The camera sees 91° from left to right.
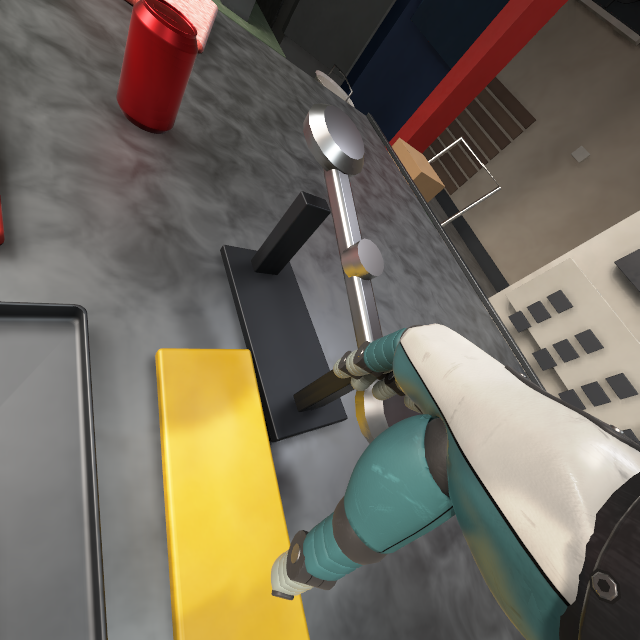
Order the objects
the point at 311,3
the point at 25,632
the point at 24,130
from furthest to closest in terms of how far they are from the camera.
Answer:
the point at 311,3
the point at 24,130
the point at 25,632

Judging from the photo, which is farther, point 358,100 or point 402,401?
point 358,100

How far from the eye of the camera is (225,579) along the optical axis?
21.6 centimetres

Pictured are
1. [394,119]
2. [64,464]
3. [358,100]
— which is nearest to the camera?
[64,464]

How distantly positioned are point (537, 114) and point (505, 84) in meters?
0.722

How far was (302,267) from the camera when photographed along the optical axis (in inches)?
18.85

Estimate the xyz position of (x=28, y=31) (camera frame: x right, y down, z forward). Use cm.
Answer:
(-36.0, -35.7, 38.5)

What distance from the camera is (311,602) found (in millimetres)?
253

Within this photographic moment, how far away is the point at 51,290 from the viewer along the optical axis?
0.836ft

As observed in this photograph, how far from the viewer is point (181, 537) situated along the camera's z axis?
21.3cm

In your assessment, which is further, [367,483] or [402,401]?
[402,401]

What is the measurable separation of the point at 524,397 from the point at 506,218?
17.136ft

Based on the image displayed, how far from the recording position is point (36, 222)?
27.5cm

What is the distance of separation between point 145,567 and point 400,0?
206.58 inches

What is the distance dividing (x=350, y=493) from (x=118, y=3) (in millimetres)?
842

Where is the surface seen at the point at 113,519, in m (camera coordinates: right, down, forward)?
(-0.138, 0.133, 0.208)

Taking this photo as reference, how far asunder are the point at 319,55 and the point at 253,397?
14.394 feet

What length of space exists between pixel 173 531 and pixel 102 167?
37.1 cm

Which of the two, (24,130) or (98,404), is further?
(24,130)

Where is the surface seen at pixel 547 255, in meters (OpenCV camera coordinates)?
(2.946, -0.835, 4.033)

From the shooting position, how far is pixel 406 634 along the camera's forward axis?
0.941 feet

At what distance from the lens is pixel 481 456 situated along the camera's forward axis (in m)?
0.072

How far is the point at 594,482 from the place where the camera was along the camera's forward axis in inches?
2.29
